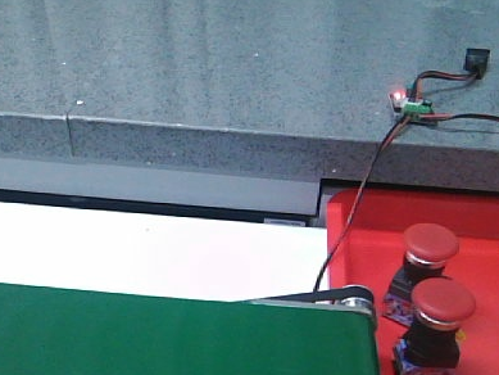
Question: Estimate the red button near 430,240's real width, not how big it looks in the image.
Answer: About 36 mm.

